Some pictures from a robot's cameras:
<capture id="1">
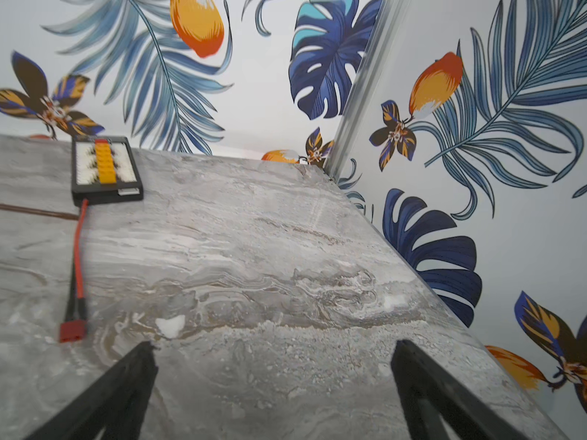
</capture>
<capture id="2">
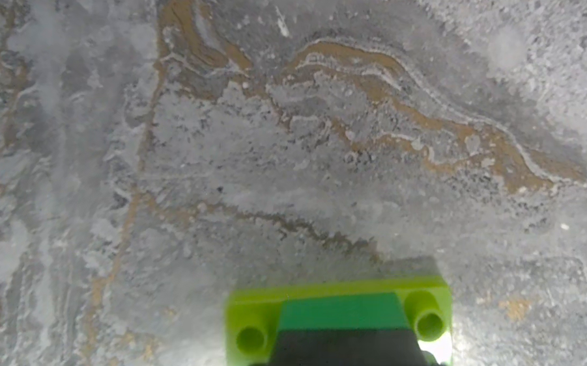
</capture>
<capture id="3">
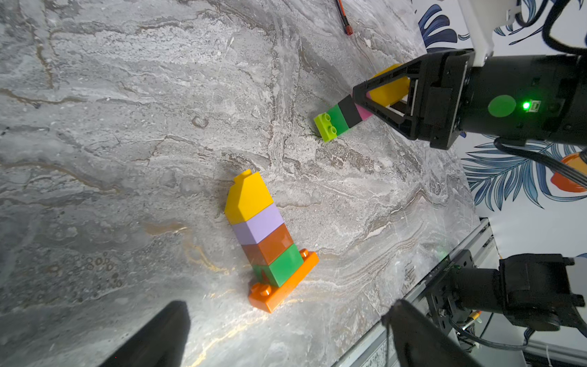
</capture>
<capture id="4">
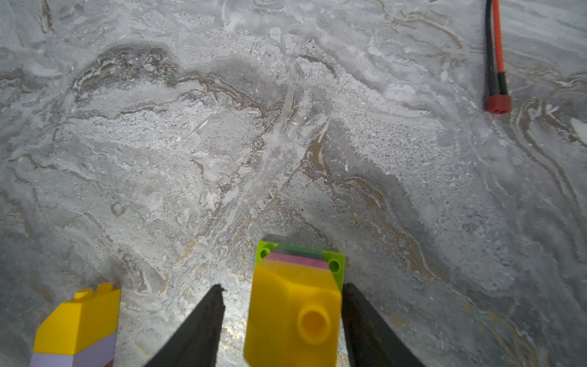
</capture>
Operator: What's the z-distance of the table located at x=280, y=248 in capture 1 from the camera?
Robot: 30.8 cm, roughly.
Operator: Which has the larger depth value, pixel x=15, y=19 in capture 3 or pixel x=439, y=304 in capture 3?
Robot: The farther one is pixel x=439, y=304 in capture 3.
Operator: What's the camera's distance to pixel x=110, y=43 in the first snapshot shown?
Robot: Somewhere near 35.7 cm.
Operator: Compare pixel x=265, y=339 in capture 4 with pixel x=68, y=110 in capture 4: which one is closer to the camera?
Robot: Pixel x=265, y=339 in capture 4 is nearer.
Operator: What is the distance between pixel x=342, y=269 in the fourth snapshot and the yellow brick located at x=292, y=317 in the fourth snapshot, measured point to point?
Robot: Just about 8.8 cm.
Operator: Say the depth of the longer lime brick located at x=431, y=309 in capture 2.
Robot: About 11.6 cm from the camera.
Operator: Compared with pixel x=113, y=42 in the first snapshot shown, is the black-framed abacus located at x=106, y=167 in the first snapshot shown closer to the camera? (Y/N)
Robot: Y
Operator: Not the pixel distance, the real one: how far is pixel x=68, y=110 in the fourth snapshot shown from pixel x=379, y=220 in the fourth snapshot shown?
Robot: approx 31.0 cm
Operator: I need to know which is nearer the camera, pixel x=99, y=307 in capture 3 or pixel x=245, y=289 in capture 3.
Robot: Pixel x=99, y=307 in capture 3 is in front.
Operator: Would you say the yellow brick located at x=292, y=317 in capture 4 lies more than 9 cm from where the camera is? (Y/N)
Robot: N
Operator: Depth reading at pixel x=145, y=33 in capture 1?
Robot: About 36.6 cm from the camera.
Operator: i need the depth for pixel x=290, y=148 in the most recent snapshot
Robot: Estimated at 17.4 cm.
